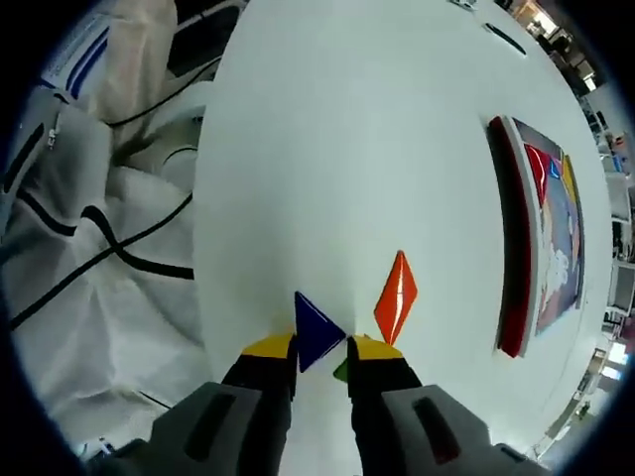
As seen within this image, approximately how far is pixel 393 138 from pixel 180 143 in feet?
0.757

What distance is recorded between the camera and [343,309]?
12.1 cm

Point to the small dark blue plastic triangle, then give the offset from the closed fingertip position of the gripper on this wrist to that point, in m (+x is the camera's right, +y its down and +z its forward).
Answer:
(316, 330), offset (-0.014, 0.001, -0.008)

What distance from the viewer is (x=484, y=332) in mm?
119

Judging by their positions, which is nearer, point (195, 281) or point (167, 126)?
point (195, 281)

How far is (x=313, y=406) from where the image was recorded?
12.0 cm

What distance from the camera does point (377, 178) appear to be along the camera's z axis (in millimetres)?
122

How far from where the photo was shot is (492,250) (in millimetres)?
120

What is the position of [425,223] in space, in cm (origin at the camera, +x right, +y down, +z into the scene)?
(6.6, -1.0, 12.1)

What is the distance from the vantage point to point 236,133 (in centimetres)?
12.4

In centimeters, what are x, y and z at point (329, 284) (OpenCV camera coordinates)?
(0.5, 2.6, 12.1)

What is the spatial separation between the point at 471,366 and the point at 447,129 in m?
0.195

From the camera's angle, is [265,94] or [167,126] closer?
[265,94]

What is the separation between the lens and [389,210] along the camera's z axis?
0.122 metres

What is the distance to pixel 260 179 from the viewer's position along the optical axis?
12.3 centimetres

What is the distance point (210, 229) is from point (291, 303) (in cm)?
7.0

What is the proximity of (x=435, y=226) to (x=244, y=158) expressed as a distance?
13.2 cm

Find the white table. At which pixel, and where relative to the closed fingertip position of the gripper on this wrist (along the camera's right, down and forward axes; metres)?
(327,129), offset (-0.007, -0.127, -0.004)
